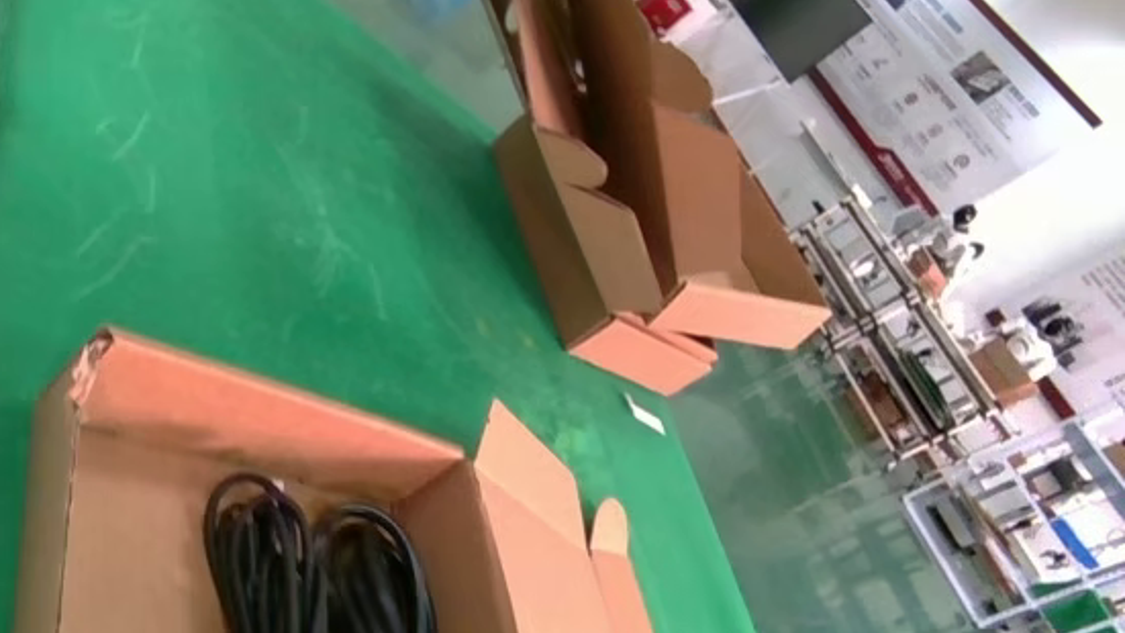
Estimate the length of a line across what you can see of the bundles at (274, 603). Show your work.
True size ≈ 3.8 cm
Endpoints: (223, 614), (325, 593)
Apparent size = √((325 - 223)² + (614 - 593)²) = 104 px
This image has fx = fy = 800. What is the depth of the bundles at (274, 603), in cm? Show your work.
Depth = focal length · true size / apparent size = 800 · 3.8 / 104 = 29.2 cm
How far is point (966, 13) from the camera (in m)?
5.450
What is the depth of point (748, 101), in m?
6.240
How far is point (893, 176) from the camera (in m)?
5.495
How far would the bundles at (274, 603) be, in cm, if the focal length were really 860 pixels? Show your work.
Depth = focal length · true size / apparent size = 860 · 3.8 / 104 = 31.4 cm
